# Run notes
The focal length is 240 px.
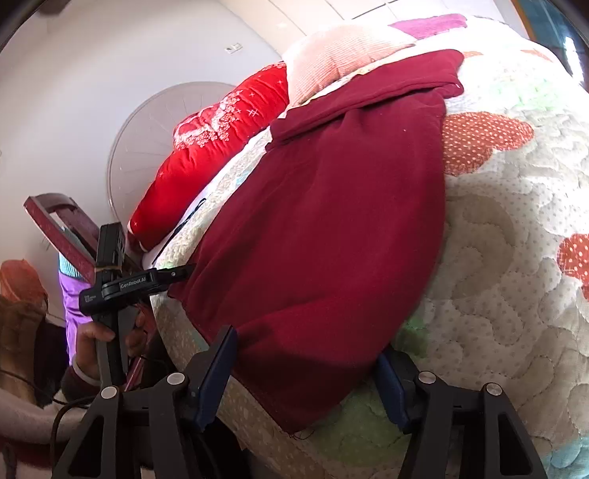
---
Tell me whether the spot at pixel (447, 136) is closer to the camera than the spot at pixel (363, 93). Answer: Yes.
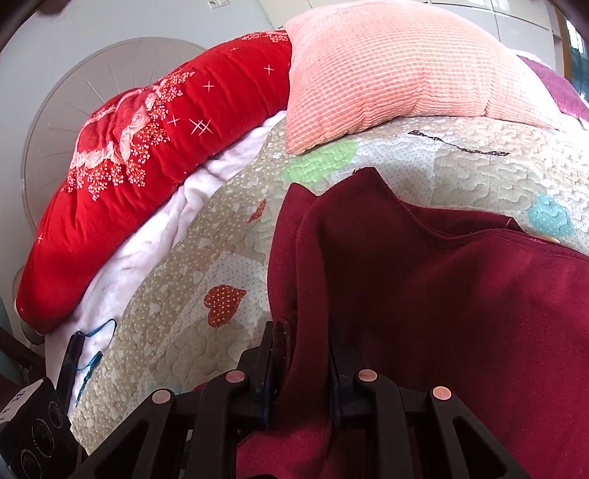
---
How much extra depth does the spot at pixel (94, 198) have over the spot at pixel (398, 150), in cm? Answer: 5.2
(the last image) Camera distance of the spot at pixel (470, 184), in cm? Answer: 17.2
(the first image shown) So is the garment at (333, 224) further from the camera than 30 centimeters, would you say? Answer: No.
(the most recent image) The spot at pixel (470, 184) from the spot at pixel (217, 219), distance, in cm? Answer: 27.5
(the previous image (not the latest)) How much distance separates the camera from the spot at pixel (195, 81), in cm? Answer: 150.0
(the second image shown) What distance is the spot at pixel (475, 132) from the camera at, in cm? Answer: 20.6
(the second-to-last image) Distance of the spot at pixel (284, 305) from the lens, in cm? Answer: 14.9
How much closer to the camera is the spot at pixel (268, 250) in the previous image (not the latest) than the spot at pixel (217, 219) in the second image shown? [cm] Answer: 8.5
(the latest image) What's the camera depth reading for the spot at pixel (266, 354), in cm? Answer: 8.7
